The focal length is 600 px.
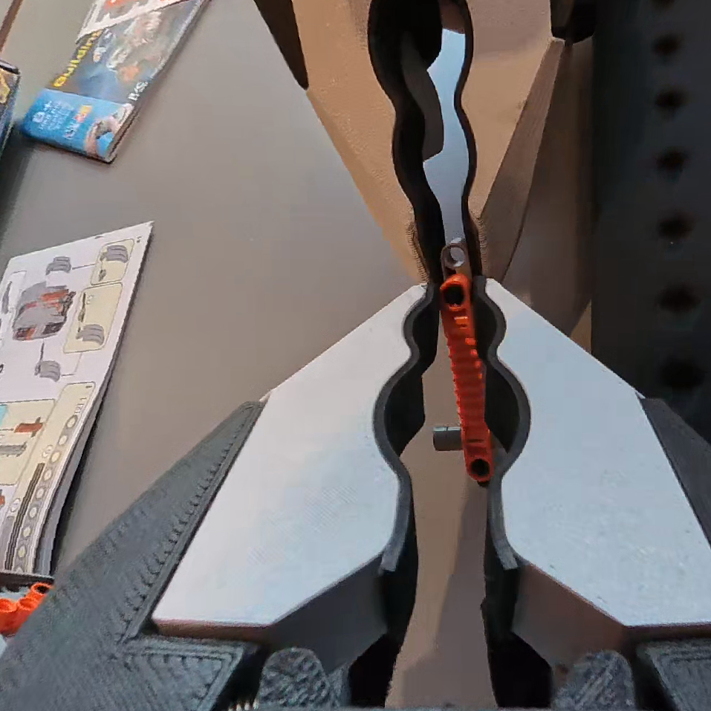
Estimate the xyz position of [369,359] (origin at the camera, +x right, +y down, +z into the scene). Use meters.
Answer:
(0.004, 0.001, 0.106)

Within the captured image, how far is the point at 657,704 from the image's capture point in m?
0.055

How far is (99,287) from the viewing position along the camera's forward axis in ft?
1.121

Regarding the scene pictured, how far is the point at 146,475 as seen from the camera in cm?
27.4

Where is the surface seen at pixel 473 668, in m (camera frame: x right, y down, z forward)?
(0.035, 0.088, 0.167)

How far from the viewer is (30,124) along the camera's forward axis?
453 mm

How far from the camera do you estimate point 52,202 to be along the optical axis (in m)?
0.408

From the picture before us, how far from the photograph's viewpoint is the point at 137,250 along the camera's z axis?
1.097 ft

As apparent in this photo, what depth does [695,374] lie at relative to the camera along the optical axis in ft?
0.446

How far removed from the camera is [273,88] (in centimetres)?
31.8

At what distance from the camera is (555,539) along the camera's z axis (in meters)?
0.070
